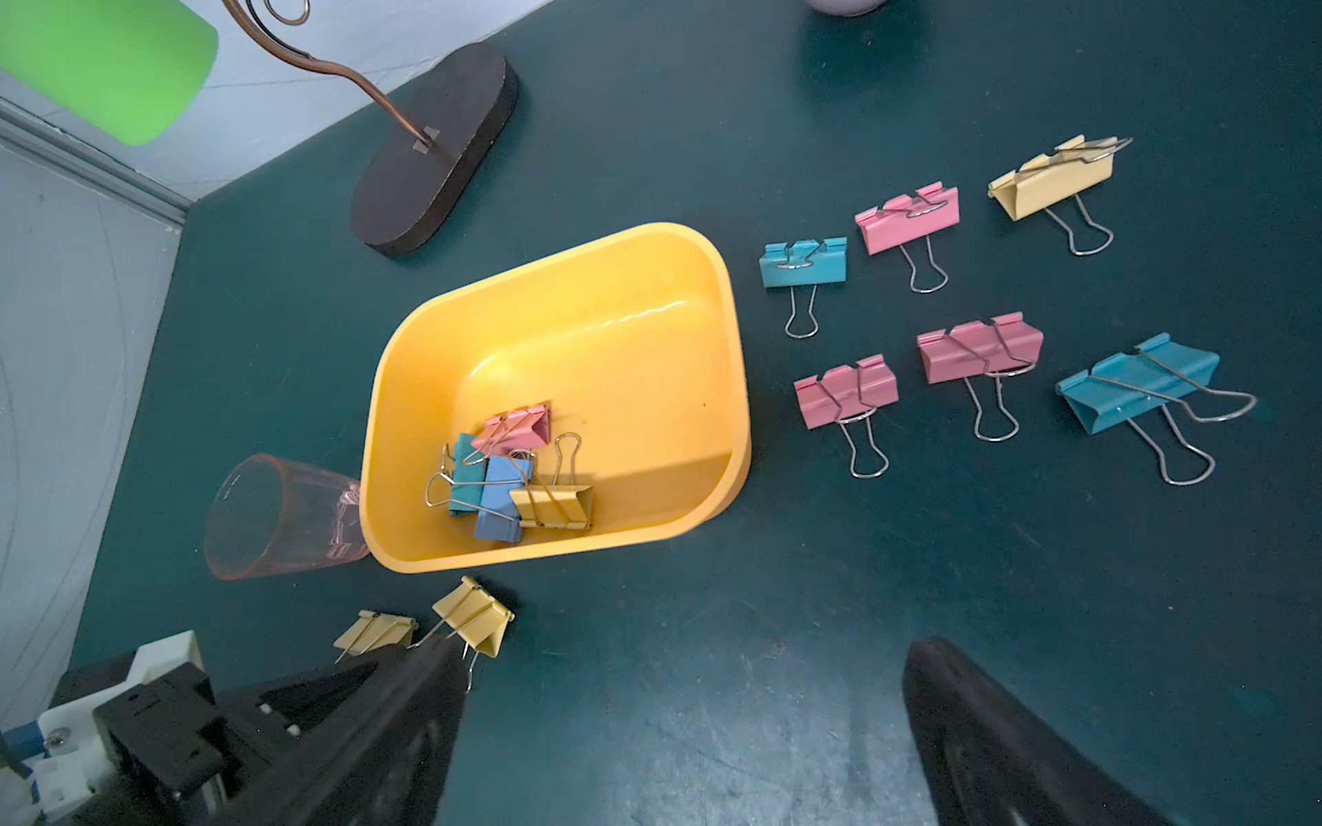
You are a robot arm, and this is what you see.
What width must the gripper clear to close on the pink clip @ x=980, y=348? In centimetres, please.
2.8 centimetres
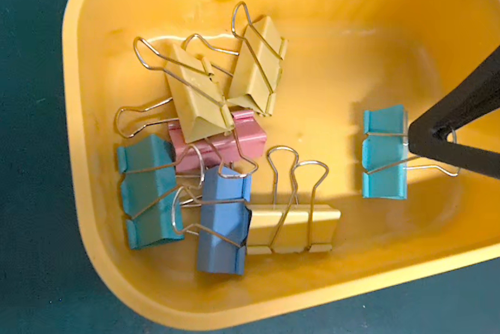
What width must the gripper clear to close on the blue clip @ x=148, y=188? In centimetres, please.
3.0 centimetres
